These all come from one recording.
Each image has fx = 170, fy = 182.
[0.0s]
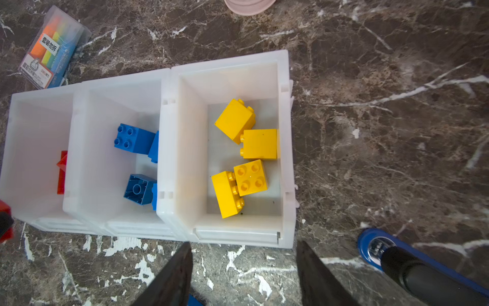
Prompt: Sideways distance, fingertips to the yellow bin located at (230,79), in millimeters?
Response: 12 left

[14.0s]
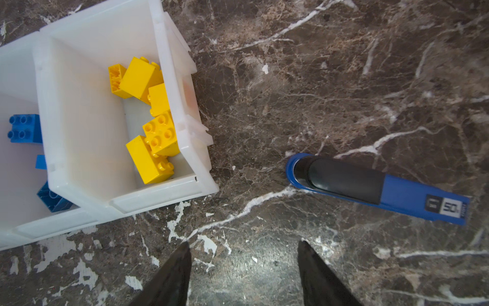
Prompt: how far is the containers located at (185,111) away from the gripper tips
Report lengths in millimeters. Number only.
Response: 105

